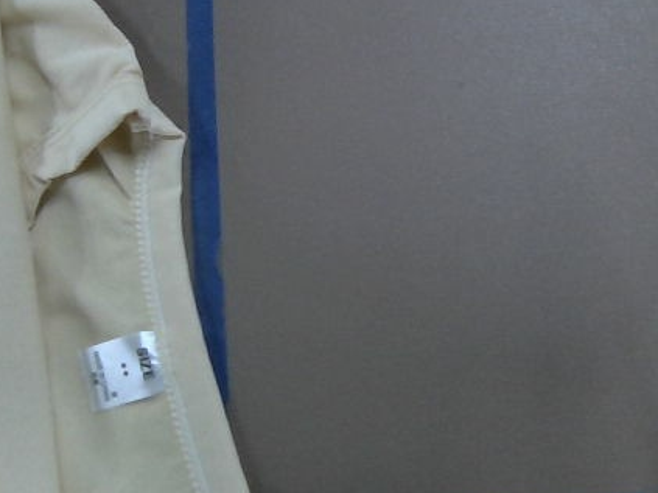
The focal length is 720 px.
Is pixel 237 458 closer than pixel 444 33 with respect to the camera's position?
Yes

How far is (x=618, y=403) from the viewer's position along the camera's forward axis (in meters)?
0.217

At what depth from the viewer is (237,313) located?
0.772ft

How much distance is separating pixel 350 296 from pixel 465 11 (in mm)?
107

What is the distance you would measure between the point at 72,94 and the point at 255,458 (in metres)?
0.141

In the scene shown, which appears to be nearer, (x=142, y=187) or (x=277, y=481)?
(x=277, y=481)

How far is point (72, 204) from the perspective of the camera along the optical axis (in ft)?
0.818

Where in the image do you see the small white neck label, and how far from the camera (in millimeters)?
(128,372), 234 millimeters

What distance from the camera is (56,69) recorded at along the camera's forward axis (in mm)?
258

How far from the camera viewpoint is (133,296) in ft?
0.785

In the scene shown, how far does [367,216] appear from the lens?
23.6 centimetres

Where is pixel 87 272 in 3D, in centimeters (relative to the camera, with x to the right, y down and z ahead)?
(-8.1, 0.9, 24.3)

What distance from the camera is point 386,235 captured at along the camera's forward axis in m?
0.234

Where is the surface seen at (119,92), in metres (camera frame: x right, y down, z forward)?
(-0.074, -0.054, 0.251)

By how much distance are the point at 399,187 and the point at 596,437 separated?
0.097 meters

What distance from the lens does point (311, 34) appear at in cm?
25.1

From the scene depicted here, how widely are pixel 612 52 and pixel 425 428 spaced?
138 mm
